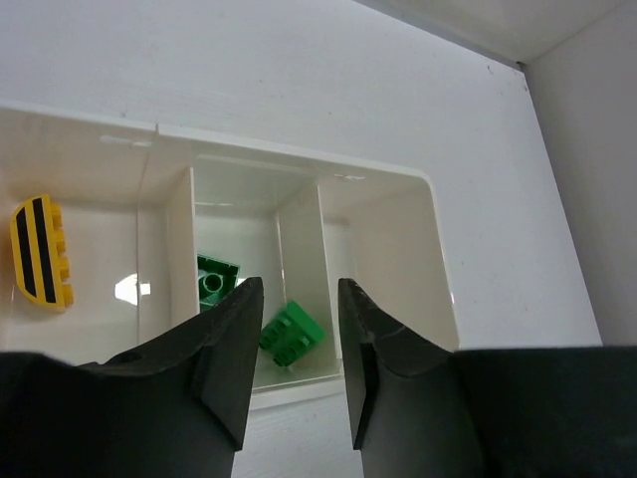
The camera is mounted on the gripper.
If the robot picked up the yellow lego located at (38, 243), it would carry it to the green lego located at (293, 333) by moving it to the right in the frame.
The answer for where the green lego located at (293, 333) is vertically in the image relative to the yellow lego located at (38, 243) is down.
